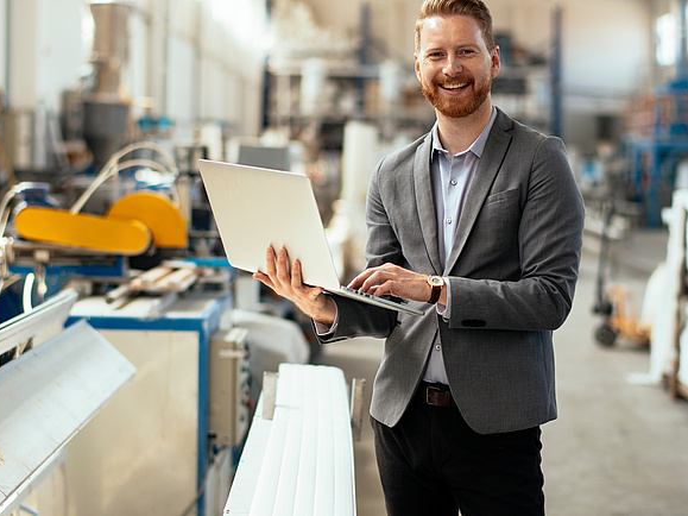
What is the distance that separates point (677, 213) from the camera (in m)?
4.70

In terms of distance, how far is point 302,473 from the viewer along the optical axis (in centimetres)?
158

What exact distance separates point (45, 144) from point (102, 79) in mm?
767

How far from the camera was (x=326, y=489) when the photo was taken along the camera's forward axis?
1.52 m

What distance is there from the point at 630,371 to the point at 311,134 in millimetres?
7908

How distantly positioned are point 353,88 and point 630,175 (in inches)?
227

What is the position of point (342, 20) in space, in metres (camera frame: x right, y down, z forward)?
(-0.03, -5.88, 19.75)

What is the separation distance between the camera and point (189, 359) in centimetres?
254

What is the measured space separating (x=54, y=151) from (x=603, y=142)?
620 inches

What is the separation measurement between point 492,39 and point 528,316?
483mm

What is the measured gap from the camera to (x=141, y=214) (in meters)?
2.63

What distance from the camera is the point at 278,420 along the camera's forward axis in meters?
1.86

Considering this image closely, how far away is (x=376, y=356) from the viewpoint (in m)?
5.56

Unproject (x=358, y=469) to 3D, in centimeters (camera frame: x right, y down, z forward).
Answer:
(6, 95, 357)

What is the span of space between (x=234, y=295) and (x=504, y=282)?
2.78 meters

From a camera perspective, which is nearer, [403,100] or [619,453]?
[619,453]

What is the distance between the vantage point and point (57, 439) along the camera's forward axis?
1483 mm

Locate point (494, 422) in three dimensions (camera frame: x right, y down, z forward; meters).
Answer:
(0.26, 0.29, 1.39)

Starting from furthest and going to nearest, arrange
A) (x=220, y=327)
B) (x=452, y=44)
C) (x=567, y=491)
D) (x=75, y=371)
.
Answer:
(x=567, y=491)
(x=220, y=327)
(x=75, y=371)
(x=452, y=44)

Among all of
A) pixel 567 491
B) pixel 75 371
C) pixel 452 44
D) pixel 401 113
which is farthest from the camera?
pixel 401 113

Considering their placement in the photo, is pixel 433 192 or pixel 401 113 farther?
pixel 401 113

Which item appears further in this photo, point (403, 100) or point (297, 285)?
point (403, 100)

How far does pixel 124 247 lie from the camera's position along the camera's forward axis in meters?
2.53
